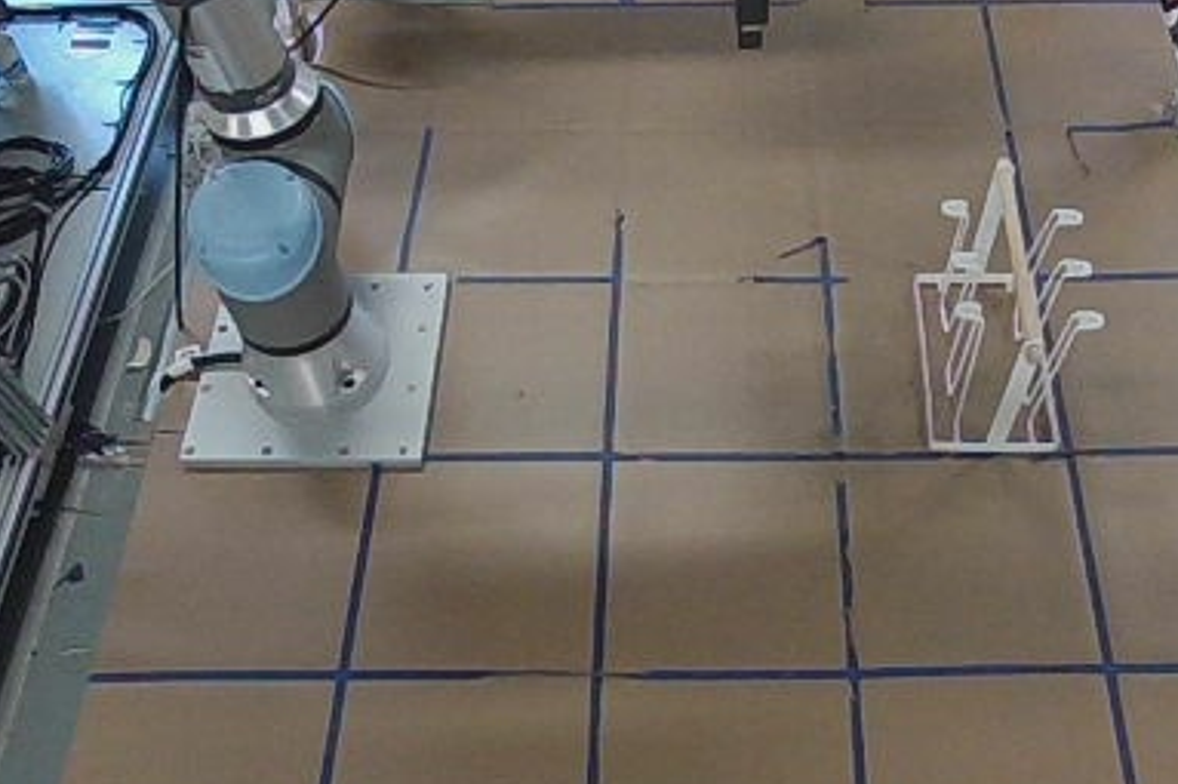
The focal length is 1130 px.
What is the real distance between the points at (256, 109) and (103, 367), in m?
1.41
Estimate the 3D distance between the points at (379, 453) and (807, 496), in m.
0.44
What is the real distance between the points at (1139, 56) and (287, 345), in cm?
112.0
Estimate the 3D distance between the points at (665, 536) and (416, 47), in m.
0.81
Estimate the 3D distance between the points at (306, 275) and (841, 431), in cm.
54.7
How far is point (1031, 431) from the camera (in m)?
1.18
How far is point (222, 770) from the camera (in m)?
1.02
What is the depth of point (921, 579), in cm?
110.7
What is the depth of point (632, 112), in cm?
143.4
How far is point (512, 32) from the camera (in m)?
1.51
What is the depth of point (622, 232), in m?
1.34
